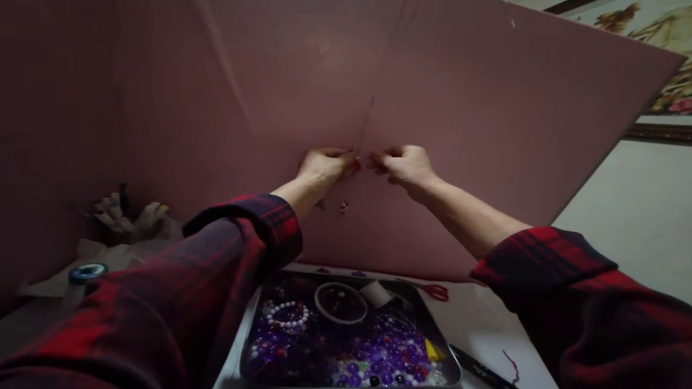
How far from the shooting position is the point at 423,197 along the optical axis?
0.312 meters

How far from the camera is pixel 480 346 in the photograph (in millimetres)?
414

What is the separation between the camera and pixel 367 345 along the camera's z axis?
1.176 feet

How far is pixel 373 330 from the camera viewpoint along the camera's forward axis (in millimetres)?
383

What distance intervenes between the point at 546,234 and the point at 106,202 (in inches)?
22.25

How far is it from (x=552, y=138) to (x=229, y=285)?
525mm

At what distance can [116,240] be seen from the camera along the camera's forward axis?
17.07 inches

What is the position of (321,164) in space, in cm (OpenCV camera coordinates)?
(-2.9, -4.9, 32.7)

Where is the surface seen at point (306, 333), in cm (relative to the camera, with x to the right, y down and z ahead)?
(-5.1, 24.2, 35.0)

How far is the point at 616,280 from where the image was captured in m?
0.184

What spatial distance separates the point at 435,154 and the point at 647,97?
1.160ft

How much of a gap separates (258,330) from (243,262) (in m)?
0.234

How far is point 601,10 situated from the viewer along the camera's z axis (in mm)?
1356

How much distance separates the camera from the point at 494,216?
0.255 m

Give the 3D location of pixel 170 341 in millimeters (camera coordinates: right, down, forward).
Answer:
(-90, 101, 138)

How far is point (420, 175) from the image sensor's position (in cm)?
31.5

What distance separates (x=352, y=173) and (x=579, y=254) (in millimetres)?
306

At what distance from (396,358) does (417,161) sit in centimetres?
34.0
